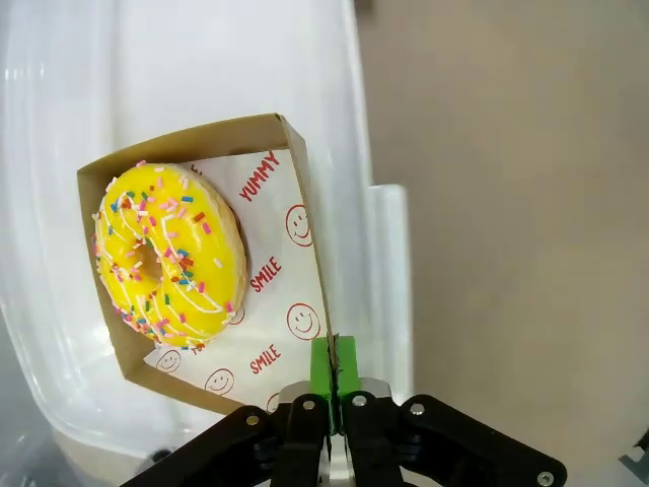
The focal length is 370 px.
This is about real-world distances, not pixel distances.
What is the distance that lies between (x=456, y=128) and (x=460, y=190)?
34 millimetres

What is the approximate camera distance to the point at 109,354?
0.225 m

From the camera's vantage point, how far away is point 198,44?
17.8 cm

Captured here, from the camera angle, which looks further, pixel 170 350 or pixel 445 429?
pixel 170 350

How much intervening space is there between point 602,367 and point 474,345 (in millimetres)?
117

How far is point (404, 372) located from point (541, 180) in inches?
5.28

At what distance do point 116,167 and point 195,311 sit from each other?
0.090 meters

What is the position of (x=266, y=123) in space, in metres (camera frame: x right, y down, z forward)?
(-0.024, -0.051, 0.143)

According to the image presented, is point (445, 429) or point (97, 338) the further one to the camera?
point (97, 338)

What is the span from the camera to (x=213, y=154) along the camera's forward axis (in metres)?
0.173

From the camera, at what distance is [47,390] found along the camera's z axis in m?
0.231

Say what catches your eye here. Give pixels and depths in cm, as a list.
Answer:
- open cardboard tray [184, 135]: 15.1 cm

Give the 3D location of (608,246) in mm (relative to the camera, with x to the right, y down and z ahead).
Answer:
(184, -1, 186)

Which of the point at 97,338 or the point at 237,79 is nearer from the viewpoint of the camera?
the point at 237,79

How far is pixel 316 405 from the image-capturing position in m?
0.099

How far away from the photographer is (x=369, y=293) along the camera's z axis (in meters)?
0.188

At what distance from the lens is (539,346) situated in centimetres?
20.4

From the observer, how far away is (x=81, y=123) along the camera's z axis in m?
0.193
